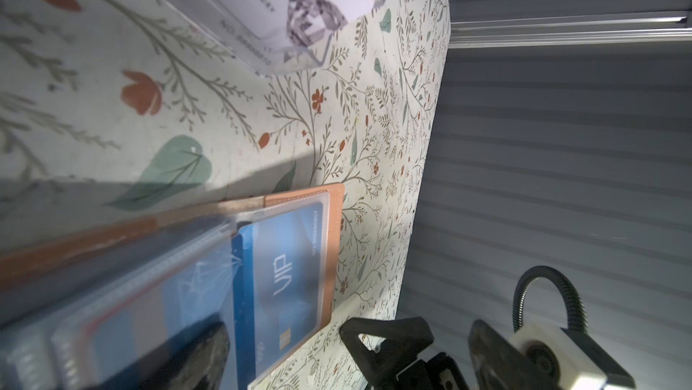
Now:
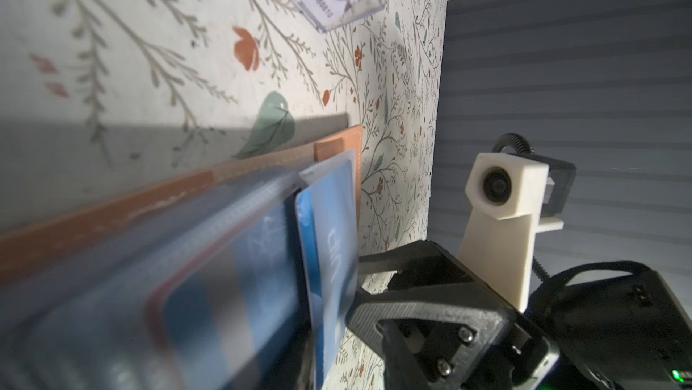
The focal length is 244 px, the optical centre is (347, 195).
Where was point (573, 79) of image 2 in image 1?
[561, 141]
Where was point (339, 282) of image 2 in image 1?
moved
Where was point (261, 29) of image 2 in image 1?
[169, 73]
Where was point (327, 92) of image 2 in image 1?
[267, 135]
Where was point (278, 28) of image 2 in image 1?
[196, 72]
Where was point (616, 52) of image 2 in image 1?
[603, 122]
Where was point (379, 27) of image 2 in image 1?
[351, 72]
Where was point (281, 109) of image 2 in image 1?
[191, 152]
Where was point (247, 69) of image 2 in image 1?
[141, 113]
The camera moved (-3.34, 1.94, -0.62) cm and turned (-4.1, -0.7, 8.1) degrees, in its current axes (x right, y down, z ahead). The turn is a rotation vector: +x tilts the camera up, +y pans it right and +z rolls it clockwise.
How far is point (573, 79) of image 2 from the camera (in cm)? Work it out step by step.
In image 1: (561, 141)
Lens distortion: small, but non-square pixels can throw off triangulation
Estimated depth ≈ 51.5 cm
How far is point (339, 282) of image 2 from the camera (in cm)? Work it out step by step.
In image 1: it moved, so can't triangulate
Estimated depth ≈ 10.7 cm
